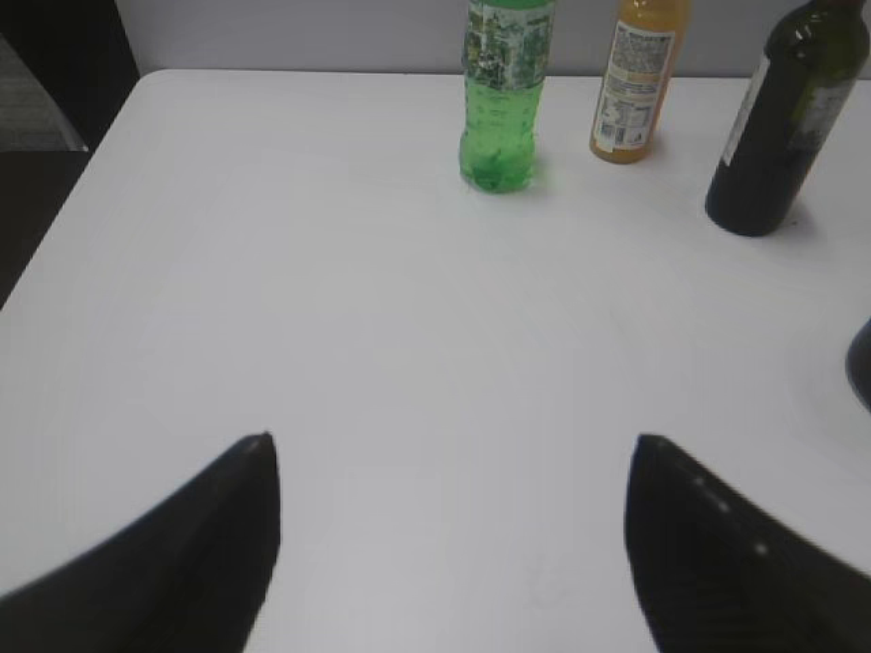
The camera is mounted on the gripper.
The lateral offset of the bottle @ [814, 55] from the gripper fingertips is 0.23 m right.
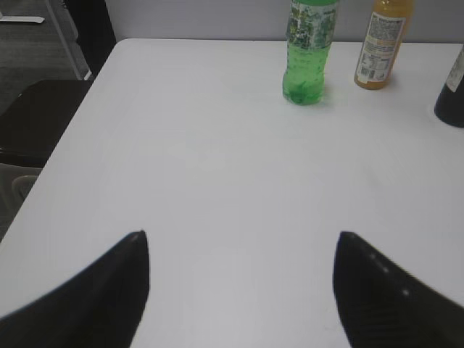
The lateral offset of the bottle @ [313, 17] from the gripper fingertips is 0.10 m right.
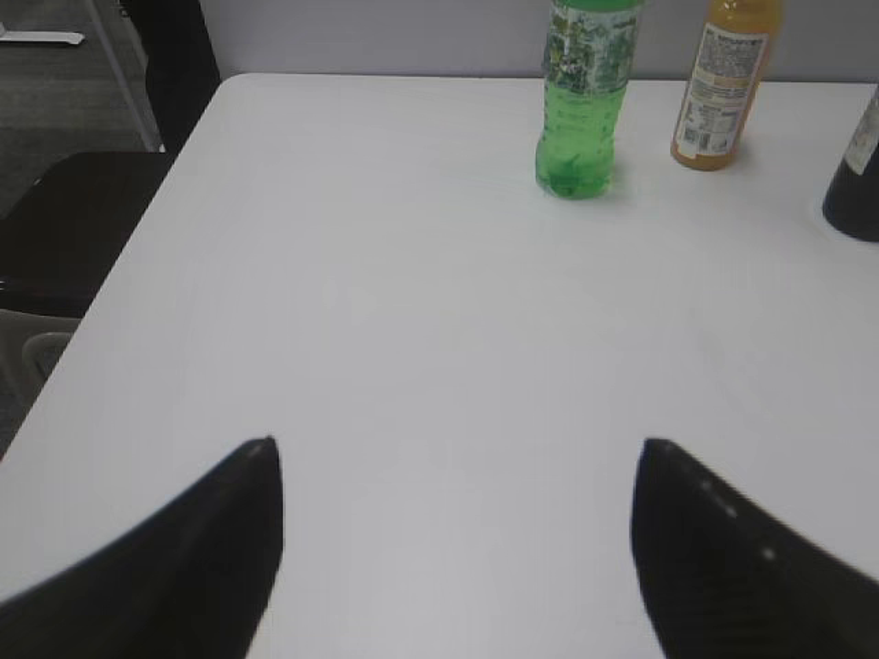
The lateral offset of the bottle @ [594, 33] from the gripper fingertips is 0.10 m right.
